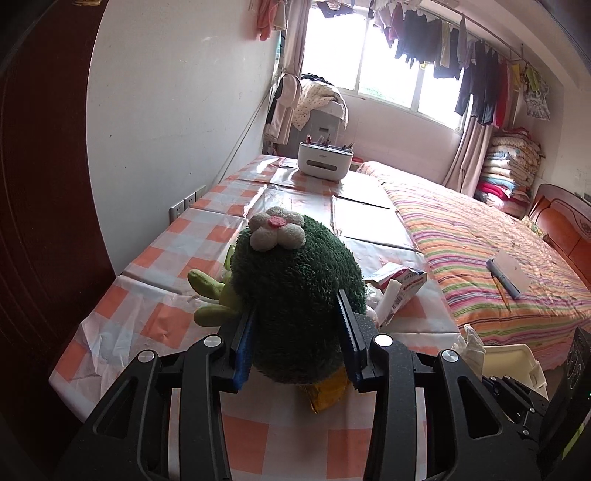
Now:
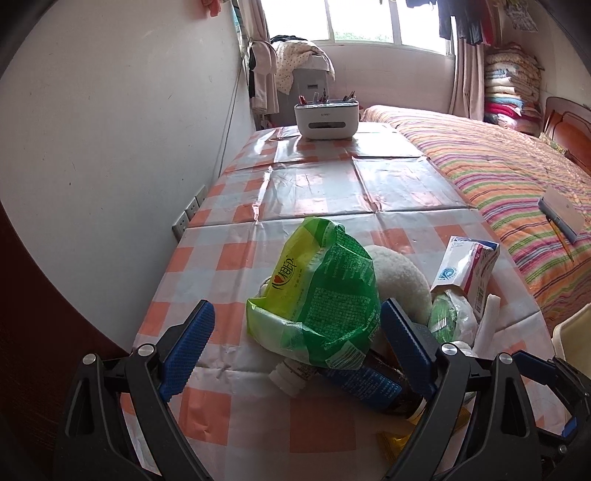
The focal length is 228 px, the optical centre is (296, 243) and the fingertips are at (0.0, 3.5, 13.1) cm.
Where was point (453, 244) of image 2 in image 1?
[387, 265]
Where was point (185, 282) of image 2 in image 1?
[179, 241]
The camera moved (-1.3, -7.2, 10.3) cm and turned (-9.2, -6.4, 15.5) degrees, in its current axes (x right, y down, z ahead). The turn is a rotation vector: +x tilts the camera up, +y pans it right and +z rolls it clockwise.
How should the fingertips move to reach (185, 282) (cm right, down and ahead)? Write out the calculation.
Same point in image 1: (179, 241)
Lens distortion: small
With the camera's turn undone = (179, 241) rotated by (9.2, 6.4, -15.5) degrees = (208, 232)
Shift in y = 232 - 282 = -50 px
Pixels from centre = 232 - 243 = -11 px
Depth = (focal length × move down - pixels from centre × move ahead) / shift = (228 × (-7.2) - (-11) × 10.3) / (-50) = (-1641.6 - (-113.3)) / (-50) = -1528.3 / (-50) = 30.6 cm
Right of the camera ≈ -16.5 cm
Down from the camera ≈ 5.8 cm
Offset = (right, down, depth) - fingertips = (-16.5, 5.8, 30.6) - (0.0, 3.5, 13.1) = (-16.5, 2.3, 17.5) cm
Is that point where the fingertips would close? no
